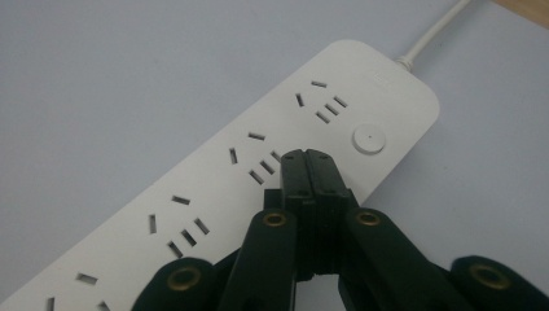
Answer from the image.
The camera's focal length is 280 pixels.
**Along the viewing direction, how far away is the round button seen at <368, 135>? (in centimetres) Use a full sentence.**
The round button seen at <368, 135> has a depth from the camera of 12.6 cm.

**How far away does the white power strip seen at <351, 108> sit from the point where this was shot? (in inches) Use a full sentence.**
The white power strip seen at <351, 108> appears at a camera distance of 5.3 in.

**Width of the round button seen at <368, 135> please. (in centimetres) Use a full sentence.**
To fit around the round button seen at <368, 135>, the fingers should spread 1.4 cm.

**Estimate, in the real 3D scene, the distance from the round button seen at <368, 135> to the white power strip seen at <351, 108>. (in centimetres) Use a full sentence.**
Taking depth into account, the round button seen at <368, 135> and the white power strip seen at <351, 108> are 1.6 cm apart.

